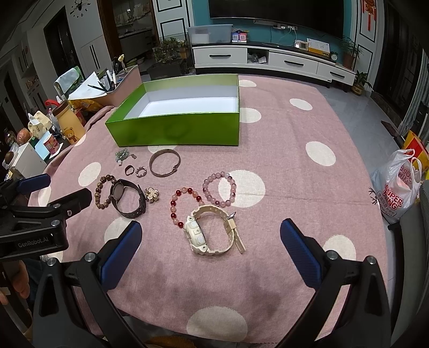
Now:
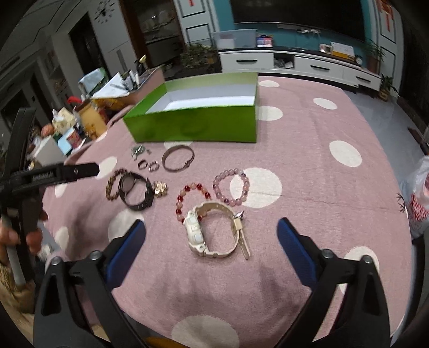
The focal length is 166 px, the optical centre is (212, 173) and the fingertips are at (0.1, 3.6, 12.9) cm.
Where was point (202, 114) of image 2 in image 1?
[186, 118]
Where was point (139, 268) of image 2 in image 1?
[142, 271]
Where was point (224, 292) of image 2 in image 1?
[227, 283]
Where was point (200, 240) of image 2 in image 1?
[202, 242]
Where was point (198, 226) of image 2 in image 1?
[199, 229]
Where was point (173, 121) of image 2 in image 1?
[157, 125]
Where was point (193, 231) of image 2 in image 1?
[196, 235]
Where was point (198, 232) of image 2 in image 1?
[200, 235]
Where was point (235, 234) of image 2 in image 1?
[229, 232]
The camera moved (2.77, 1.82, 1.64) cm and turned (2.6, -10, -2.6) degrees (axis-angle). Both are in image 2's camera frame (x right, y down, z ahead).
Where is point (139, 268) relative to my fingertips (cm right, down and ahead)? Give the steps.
Match in image 1: (142, 271)
Lens distortion: large, but it mostly cancels out here
With the camera's turn undone = (142, 271) rotated by (-2.6, 10, 2.6) degrees = (168, 273)
Disparity in x = 168 - 139 = 29 px
Pixels from centre = 168 - 212 = -44 px
Depth = (focal length · move right - pixels from centre · move ahead) / disparity = (166 · 2.77 - (-44) · 1.64) / 29 = (459.82 - (-72.16)) / 29 = 531.98 / 29 = 18.3 cm
Right of the camera ≈ -10.0 cm
Down from the camera ≈ 13.0 cm
Offset = (right, down, depth) - fingertips = (-10.0, 13.0, 18.3) - (0.1, 3.6, 12.9) = (-10.1, 9.4, 5.4) cm
Between the fingers? no
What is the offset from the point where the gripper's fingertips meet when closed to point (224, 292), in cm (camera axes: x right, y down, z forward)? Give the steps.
Match in image 1: (227, 283)
Lens distortion: large, but it mostly cancels out here
With the camera's turn undone = (227, 283) rotated by (-2.6, 10, 2.6) degrees = (252, 299)
Disparity in x = 252 - 224 = 28 px
Pixels from centre = 252 - 212 = 40 px
Depth = (focal length · move right - pixels from centre · move ahead) / disparity = (166 · 2.77 - 40 · 1.64) / 28 = (459.82 - 65.6) / 28 = 394.22 / 28 = 14.1 cm
Right of the camera ≈ 1.3 cm
Down from the camera ≈ 12.6 cm
Offset = (right, down, depth) - fingertips = (1.3, 12.6, 14.1) - (0.1, 3.6, 12.9) = (1.2, 9.0, 1.2) cm
Between the fingers? no
